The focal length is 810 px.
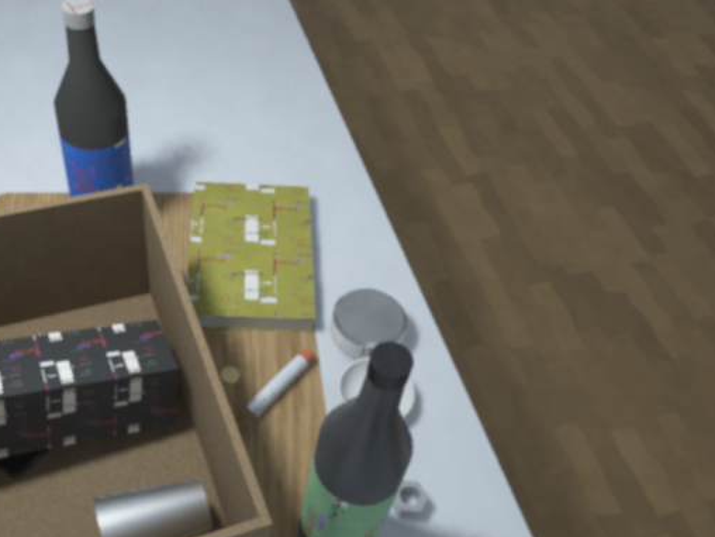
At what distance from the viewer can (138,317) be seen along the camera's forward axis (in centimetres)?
90.5

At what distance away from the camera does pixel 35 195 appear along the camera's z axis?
39.66 inches

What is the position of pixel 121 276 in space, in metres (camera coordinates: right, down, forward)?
(-0.264, 0.009, 0.889)

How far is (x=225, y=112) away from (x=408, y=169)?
952 mm

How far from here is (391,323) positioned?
0.914 meters

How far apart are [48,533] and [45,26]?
0.828m

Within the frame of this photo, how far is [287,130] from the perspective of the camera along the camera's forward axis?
3.803 ft

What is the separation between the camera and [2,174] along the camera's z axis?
102.3cm

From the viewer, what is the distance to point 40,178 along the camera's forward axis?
1.028 meters

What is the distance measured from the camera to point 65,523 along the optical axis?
0.741 meters

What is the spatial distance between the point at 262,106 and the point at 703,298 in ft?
4.023

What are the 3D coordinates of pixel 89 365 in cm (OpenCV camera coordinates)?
(-25.1, 9.1, 74.3)

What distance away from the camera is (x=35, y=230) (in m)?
0.788

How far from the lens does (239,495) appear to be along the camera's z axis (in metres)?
0.661

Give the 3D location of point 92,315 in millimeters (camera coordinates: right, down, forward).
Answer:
(-300, 52, 898)
